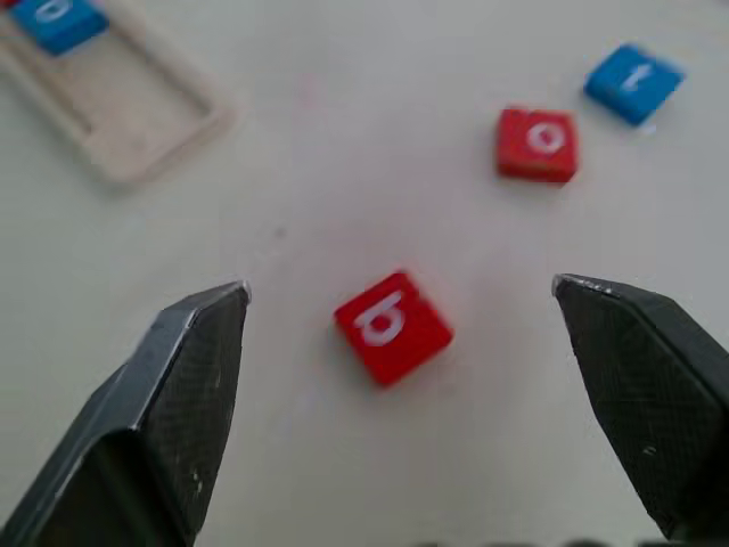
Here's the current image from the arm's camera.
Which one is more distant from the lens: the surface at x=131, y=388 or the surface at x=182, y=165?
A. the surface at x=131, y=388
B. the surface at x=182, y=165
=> B
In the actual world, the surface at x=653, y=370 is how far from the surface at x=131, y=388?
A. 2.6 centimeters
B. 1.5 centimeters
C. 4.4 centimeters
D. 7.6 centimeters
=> D
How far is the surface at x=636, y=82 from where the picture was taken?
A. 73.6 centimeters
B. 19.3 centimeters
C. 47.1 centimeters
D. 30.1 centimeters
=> B
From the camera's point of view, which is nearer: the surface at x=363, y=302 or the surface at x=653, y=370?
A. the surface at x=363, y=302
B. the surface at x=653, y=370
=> B
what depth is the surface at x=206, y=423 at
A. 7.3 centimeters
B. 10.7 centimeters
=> A
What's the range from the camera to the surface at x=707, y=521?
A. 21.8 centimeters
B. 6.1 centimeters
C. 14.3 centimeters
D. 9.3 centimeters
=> B
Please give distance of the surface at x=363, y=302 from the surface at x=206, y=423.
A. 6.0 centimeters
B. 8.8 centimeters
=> B
